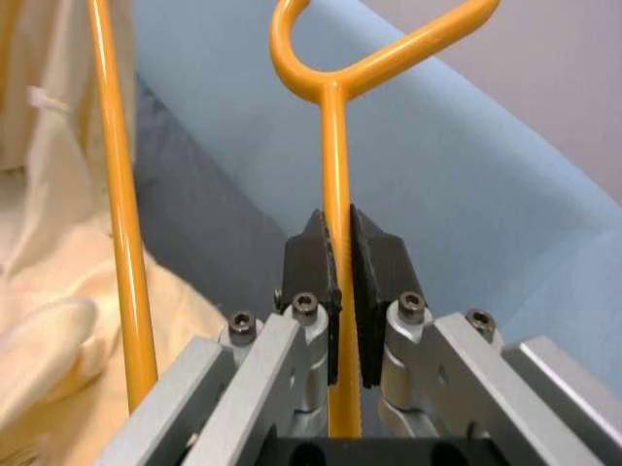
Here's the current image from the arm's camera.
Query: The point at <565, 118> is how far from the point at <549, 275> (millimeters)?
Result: 228
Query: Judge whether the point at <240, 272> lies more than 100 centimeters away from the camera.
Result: no
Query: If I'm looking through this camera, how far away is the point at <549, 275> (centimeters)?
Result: 47.0
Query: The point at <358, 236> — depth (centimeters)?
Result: 11.6
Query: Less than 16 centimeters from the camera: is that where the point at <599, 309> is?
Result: no
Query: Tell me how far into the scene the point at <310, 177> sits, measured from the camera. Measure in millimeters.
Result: 654
